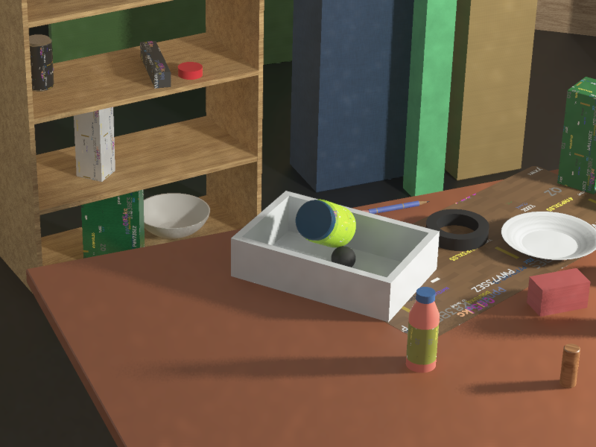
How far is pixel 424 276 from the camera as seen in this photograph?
285.3 centimetres

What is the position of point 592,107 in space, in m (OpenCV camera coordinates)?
(0.548, -0.215, 3.087)

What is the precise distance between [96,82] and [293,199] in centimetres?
117.8

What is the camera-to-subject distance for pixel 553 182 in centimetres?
320.0

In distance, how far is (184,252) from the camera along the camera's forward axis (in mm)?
2935

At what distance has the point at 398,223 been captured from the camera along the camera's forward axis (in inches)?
113.78

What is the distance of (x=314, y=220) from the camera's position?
280.3 centimetres

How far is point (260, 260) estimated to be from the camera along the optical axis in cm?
282.0

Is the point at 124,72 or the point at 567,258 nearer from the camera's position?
the point at 567,258

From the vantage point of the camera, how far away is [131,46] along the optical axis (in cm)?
511.0

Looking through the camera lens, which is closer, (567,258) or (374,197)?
(567,258)

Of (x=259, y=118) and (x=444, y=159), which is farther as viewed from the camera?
(x=444, y=159)

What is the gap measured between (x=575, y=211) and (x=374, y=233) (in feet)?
1.41

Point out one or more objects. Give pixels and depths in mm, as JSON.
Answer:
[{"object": "cylinder", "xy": [569, 366], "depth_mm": 2570}]

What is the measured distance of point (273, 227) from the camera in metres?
2.94

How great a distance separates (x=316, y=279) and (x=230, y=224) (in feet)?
5.31

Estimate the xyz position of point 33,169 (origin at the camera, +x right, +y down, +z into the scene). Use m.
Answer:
(-0.618, -0.126, 3.871)

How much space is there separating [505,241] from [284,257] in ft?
1.39
